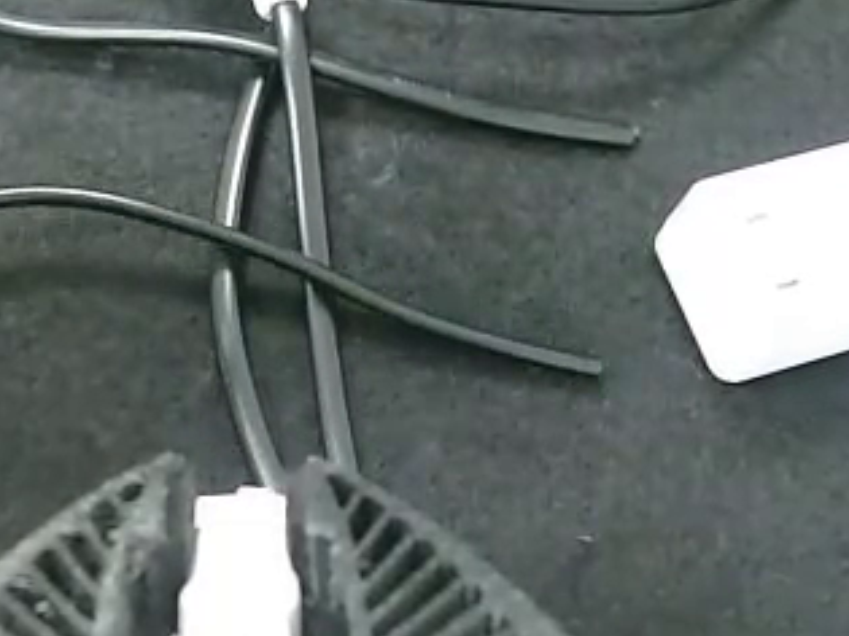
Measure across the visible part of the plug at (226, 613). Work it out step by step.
Actual size: about 1.1 cm
Edges: (180, 605), (294, 625)
Size in pixels = sqrt((294 - 180)^2 + (625 - 605)^2) = 116 px
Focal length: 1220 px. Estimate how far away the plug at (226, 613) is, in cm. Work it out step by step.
Depth = focal length * actual size / size in pixels = 1220 * 1.1 / 116 = 11.6 cm
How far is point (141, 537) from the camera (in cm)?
11.6
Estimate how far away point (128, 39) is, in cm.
22.1
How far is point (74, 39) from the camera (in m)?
0.221
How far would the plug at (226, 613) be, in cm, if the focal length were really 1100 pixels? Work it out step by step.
Depth = focal length * actual size / size in pixels = 1100 * 1.1 / 116 = 10.4 cm
